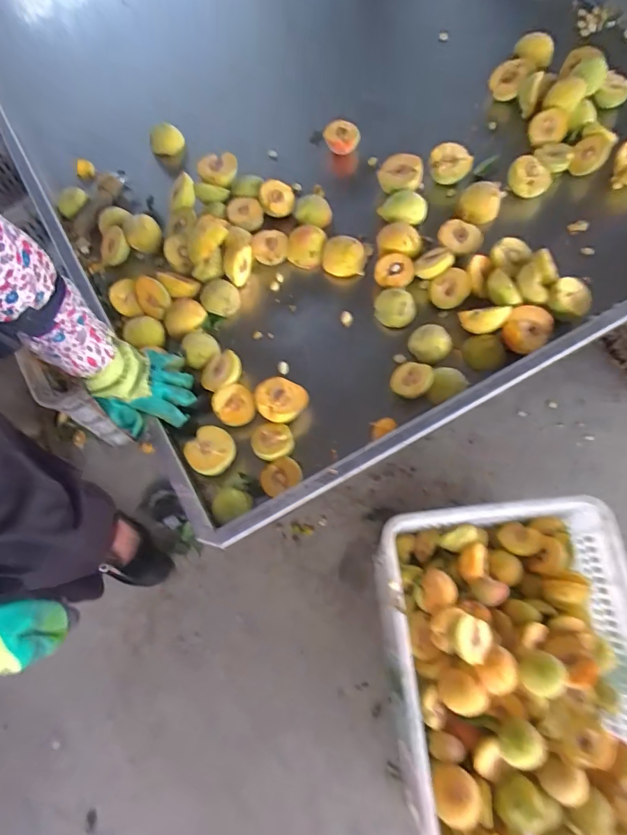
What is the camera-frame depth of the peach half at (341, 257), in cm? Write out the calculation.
Opposite edges: (321, 257), (366, 257)
Physical size across the line of sight: about 7.0 cm
Apparent size = 366 - 321 = 45 px
Focal length: about 460 px
Depth = focal length * physical size / apparent size = 460 * 7.0 / 45 = 71.6 cm
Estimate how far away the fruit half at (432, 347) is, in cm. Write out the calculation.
Opposite edges: (407, 344), (452, 344)
Physical size across the line of sight: about 6.5 cm
Apparent size = 452 - 407 = 45 px
Depth = focal length * physical size / apparent size = 460 * 6.5 / 45 = 66.4 cm
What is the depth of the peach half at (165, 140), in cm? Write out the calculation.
Opposite edges: (149, 140), (185, 140)
Physical size across the line of sight: about 6.3 cm
Apparent size = 185 - 149 = 36 px
Depth = focal length * physical size / apparent size = 460 * 6.3 / 36 = 80.5 cm
